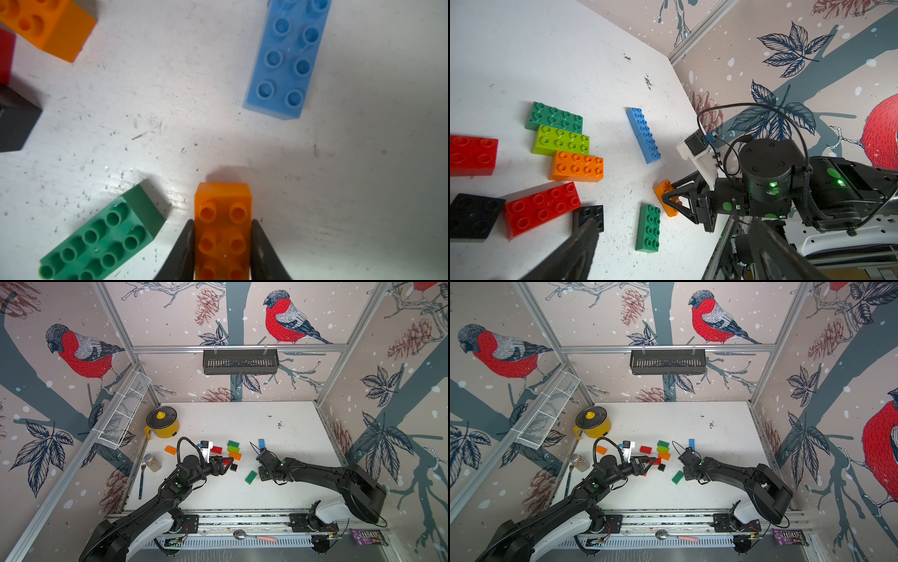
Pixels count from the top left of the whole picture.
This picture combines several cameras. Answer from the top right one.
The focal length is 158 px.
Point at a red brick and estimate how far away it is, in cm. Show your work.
Location: (541, 208)
Edge pixels: (535, 194), (545, 222)
Apparent span = sqrt((545 - 535)^2 + (222 - 194)^2) = 30 px
Actual span ≈ 3.1 cm
Distance from the camera = focal length * actual span / apparent span = 158 * 3.1 / 30 = 16.3 cm
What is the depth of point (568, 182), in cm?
21.6
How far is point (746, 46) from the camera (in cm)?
66.0
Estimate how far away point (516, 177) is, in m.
0.180
